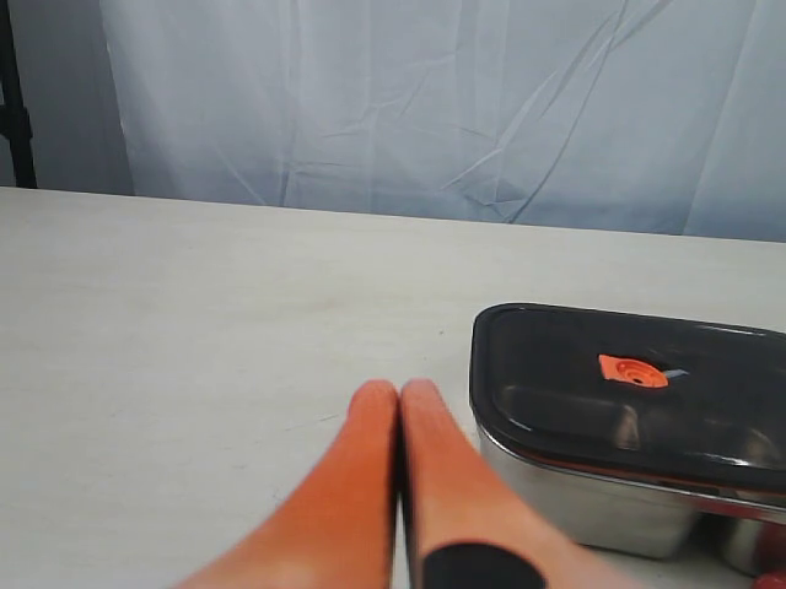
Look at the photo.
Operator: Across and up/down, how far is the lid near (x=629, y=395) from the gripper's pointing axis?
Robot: 12.5 centimeters right / 10.6 centimeters down.
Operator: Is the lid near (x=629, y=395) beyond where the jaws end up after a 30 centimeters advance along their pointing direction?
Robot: No
